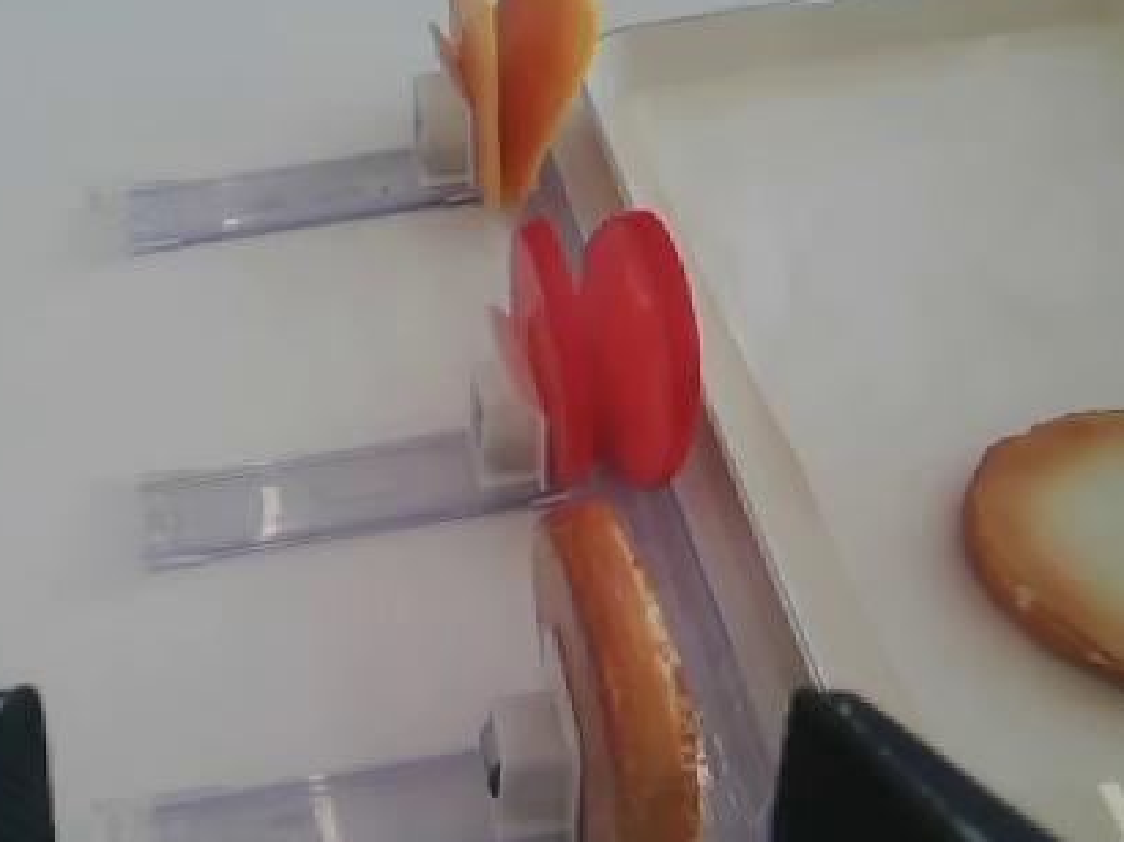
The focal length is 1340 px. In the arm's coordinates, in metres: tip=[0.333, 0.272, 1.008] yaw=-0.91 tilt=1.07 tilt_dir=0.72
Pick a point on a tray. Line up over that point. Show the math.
Tray: at (964, 206)
Going straight down, the gripper lands: below the picture
Gap right in the picture ≈ 0.188 m
Gap up in the picture ≈ 0.328 m
Picture right, in the arm's axes = (cos(yaw), sin(yaw)) = (cos(-0.91), sin(-0.91)) = (0.614, -0.790)
Picture up, in the arm's axes = (-sin(yaw), cos(yaw)) = (0.790, 0.614)
Move = gap right × picture right + gap up × picture up = 0.188 × (0.614, -0.790) + 0.328 × (0.790, 0.614) = (0.375, 0.053) m
Target = tip + move = (0.333, 0.272) + (0.375, 0.053) = (0.708, 0.325) m
Length of the move = √(0.375² + 0.053²) = 0.379 m
Lined up before moving (within 0.02 m)? 0.379 ≥ 0.02, so no
